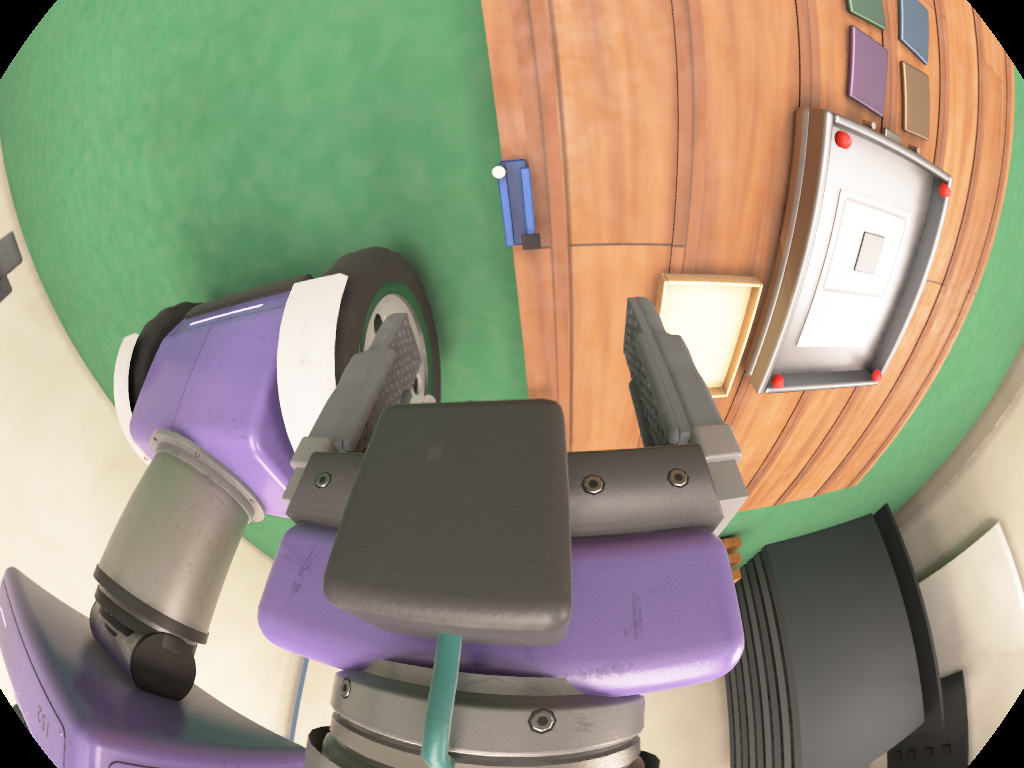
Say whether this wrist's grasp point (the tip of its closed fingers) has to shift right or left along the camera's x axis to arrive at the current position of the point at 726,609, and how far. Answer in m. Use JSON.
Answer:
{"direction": "right", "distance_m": 0.033}

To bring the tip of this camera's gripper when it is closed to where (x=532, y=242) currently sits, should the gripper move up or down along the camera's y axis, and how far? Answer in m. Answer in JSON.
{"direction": "up", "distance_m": 0.112}

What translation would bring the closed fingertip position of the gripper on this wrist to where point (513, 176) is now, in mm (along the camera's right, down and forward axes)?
(-1, -173, 145)

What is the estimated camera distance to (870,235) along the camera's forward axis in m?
0.250

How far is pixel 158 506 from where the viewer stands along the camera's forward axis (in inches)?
9.29

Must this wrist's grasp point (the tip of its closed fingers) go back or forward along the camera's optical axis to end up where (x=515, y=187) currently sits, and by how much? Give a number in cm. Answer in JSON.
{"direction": "forward", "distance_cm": 15.3}

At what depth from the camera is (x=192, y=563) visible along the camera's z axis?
24.0 cm

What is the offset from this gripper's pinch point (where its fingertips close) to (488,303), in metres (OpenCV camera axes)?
(-0.041, -0.110, 0.429)

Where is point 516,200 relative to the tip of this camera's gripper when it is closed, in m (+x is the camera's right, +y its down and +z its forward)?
(0.002, -0.154, 0.162)

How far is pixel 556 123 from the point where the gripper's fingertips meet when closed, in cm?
24.3

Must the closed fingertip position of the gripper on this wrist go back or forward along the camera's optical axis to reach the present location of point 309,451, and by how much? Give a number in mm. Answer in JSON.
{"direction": "back", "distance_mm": 64}

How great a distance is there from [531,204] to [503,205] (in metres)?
0.028

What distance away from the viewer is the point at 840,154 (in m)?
0.208

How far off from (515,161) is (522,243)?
8.2cm

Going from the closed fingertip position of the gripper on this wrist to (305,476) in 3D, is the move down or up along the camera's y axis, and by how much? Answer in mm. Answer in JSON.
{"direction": "down", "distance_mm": 47}

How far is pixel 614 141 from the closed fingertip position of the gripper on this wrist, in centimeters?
25.4

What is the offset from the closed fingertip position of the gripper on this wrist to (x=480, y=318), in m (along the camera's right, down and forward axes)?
(-0.056, -0.088, 0.449)

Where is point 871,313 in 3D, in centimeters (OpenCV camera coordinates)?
(51.2, -10.0, 32.0)

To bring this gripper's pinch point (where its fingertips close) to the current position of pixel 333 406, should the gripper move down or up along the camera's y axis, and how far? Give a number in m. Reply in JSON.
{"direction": "down", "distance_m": 0.031}
